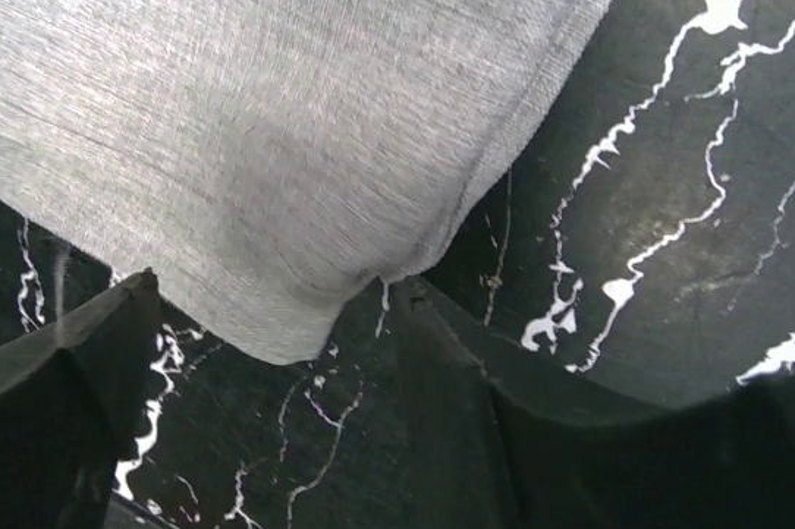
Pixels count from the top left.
how far is the cloth at [232, 52] in front of gripper along the direction its pointing
[A] 6.0 cm
[B] 9.1 cm
A
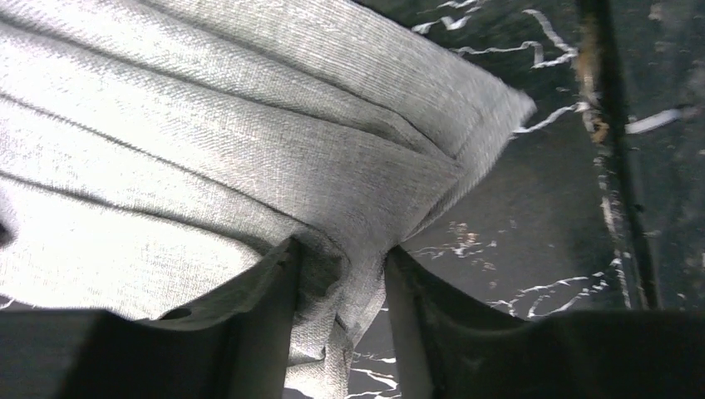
how far is the cloth at [224, 125] in front of gripper along the direction its pointing
Use cm.
0.9 cm
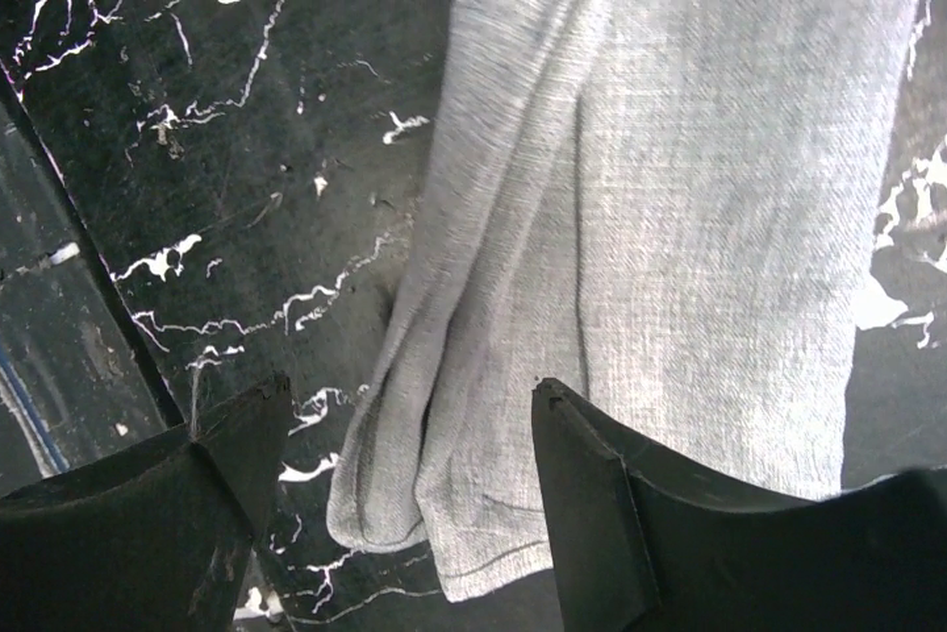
how far is the cloth at [642, 237] in front of gripper along the direction its pointing
[A] 1.3 cm
[B] 4.4 cm
[C] 2.4 cm
B
